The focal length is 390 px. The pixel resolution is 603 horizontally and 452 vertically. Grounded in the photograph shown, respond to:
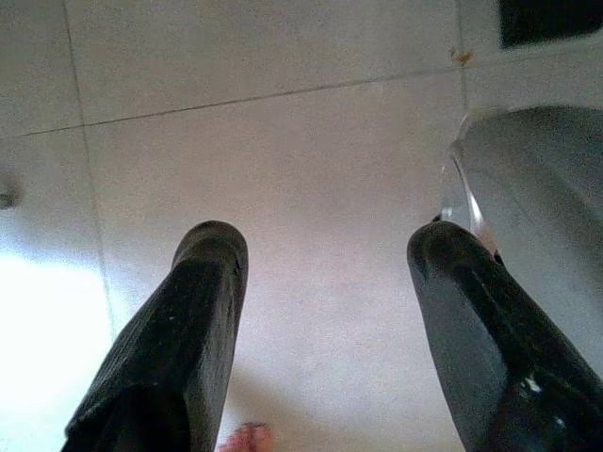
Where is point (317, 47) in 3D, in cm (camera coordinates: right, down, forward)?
(1.6, -26.5, 55.6)

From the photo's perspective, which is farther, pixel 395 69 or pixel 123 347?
pixel 395 69

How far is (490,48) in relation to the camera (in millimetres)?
522

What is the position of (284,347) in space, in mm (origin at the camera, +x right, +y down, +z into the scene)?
(-37, 192, 605)

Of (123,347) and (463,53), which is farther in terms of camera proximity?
(463,53)

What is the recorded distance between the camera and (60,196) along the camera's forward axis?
62.8cm

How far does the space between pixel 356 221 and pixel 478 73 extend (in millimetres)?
268

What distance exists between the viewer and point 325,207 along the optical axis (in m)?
0.572

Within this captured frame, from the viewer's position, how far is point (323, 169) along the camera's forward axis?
56.7 cm

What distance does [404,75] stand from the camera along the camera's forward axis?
21.37 inches

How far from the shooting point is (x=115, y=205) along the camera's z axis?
2.016ft

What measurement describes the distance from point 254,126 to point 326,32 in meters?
0.172

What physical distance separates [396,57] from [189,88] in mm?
314

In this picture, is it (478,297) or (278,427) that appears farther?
(278,427)

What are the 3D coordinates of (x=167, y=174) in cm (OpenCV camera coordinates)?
(-22.1, -8.3, 59.9)

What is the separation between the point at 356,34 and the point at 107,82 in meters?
0.398

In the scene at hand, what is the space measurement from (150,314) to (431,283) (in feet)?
0.195

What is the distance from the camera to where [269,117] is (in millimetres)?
572

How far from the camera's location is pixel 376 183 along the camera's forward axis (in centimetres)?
56.0

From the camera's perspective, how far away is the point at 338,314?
58.9cm

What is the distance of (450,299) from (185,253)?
2.22 inches
